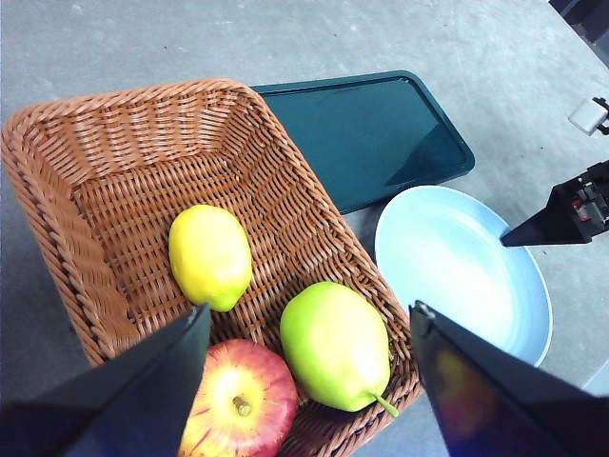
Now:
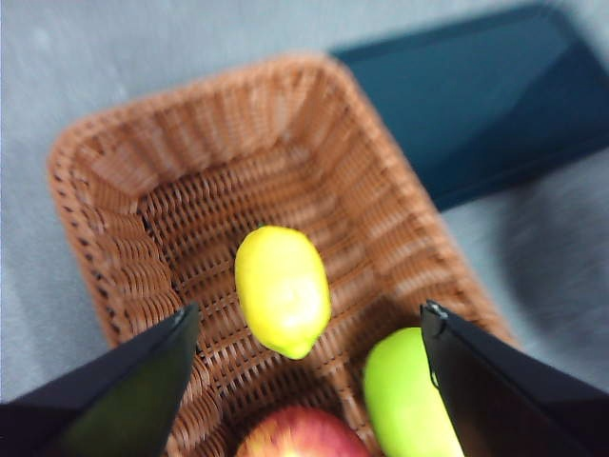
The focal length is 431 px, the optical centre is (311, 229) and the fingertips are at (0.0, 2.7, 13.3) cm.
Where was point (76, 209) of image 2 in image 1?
[28, 177]
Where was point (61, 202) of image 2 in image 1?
[14, 168]
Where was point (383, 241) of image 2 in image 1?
[291, 230]
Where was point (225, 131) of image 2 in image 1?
[157, 135]
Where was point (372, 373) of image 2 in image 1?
[289, 313]
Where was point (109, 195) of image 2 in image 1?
[51, 176]
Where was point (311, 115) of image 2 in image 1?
[232, 128]
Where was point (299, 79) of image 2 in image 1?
[223, 96]
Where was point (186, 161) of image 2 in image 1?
[120, 158]
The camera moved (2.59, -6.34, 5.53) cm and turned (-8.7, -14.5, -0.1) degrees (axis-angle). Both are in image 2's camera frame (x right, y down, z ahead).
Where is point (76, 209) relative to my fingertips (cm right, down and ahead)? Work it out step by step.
In image 1: (28, 177)
Lens distortion: small
Corrected for the turn = (28, 177) rotated by (8.7, 14.5, 0.1) degrees = (159, 119)
Parallax in y = 119 − 209 = -90 px
Pixels from centre = 119 − 229 = -110 px
Depth = (focal length × move down − pixels from centre × move ahead) / parallax = (431 × (-6.34) − (-110) × 5.53) / (-90) = (-2732.54 − (-608.3)) / (-90) = -2124.24 / (-90) = 23.6 cm
Right of the camera = (x − centre x) × depth / focal length = (76 − 311) × 23.6 / 431 = -12.9 cm
Down from the camera = (y − centre y) × depth / focal length = (209 − 229) × 23.6 / 431 = -1.1 cm
Offset = (right, down, depth) − fingertips = (-12.9, -1.1, 23.6) − (0.0, 2.7, 13.3) = (-12.9, -3.8, 10.3) cm
Is that point where the fingertips would close? no
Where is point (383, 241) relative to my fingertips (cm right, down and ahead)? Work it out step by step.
In image 1: (291, 230)
Lens distortion: small
Corrected for the turn = (291, 230) rotated by (8.7, 14.5, 0.1) degrees = (402, 163)
Parallax in y = 163 − 241 = -78 px
Pixels from centre = 163 − 229 = -66 px
Depth = (focal length × move down − pixels from centre × move ahead) / parallax = (431 × (-6.34) − (-66) × 5.53) / (-78) = (-2732.54 − (-364.98)) / (-78) = -2367.56 / (-78) = 30.4 cm
Right of the camera = (x − centre x) × depth / focal length = (383 − 311) × 30.4 / 431 = 5.1 cm
Down from the camera = (y − centre y) × depth / focal length = (241 − 229) × 30.4 / 431 = 0.8 cm
Offset = (right, down, depth) − fingertips = (5.1, 0.8, 30.4) − (0.0, 2.7, 13.3) = (5.1, -1.9, 17.1) cm
Is that point where the fingertips would close? no
